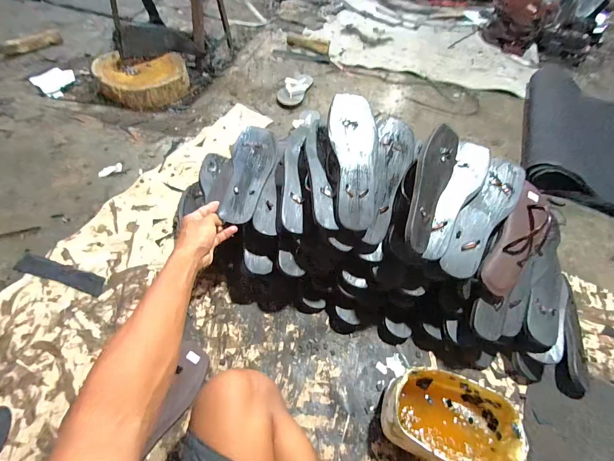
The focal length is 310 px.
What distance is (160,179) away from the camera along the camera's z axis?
897 mm

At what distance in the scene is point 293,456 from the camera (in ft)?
1.281

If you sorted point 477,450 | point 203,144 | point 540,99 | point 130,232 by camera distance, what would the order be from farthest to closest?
point 540,99
point 203,144
point 130,232
point 477,450

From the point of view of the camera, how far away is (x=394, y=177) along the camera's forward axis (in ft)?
1.945

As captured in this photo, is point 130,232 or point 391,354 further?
point 130,232

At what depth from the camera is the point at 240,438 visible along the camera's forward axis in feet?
1.244

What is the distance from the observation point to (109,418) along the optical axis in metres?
0.287

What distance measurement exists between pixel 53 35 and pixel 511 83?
2.139 metres

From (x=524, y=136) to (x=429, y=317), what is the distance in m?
0.926

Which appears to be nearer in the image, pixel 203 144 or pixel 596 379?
pixel 596 379

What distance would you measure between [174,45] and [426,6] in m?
1.579

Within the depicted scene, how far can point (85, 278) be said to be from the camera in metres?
0.696

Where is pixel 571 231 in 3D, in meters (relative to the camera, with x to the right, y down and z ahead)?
(0.759, 0.003, 0.877)

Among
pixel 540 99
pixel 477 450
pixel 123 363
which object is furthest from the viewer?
pixel 540 99

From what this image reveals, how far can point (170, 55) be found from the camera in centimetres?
132.5

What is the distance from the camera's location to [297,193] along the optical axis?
1.993 ft

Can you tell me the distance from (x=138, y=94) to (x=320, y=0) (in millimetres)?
1282

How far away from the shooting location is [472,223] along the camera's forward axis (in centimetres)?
57.4

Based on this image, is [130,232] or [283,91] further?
[283,91]

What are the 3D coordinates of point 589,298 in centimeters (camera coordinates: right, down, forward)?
(68.0, 16.4, 73.6)

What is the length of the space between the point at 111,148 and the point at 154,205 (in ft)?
1.064

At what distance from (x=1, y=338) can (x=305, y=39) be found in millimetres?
1523

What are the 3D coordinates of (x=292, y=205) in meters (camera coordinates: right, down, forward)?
(-0.028, -0.049, 0.596)
